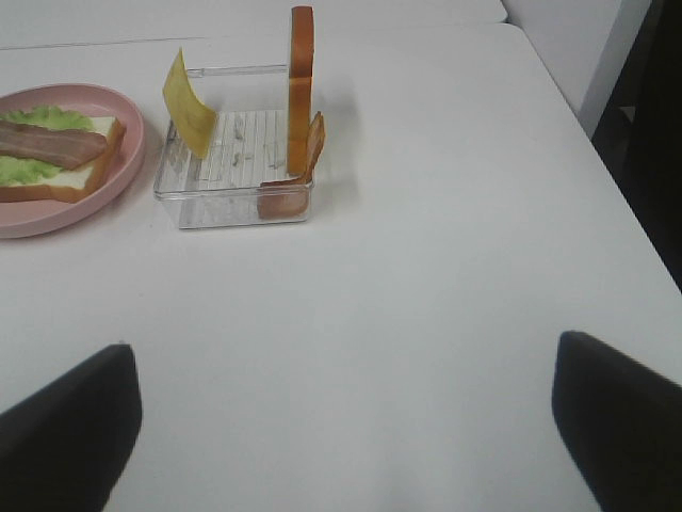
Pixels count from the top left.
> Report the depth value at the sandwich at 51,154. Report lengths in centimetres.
In this image, the depth of the sandwich at 51,154 is roughly 49.5 cm.
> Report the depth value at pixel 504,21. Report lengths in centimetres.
In this image, the depth of pixel 504,21 is roughly 71.0 cm.
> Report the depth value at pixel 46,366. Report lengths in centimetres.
In this image, the depth of pixel 46,366 is roughly 38.9 cm.
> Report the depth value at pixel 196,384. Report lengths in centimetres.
In this image, the depth of pixel 196,384 is roughly 37.7 cm.
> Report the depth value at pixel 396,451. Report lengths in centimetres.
In this image, the depth of pixel 396,451 is roughly 34.3 cm.
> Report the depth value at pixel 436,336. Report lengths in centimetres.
In this image, the depth of pixel 436,336 is roughly 39.7 cm.
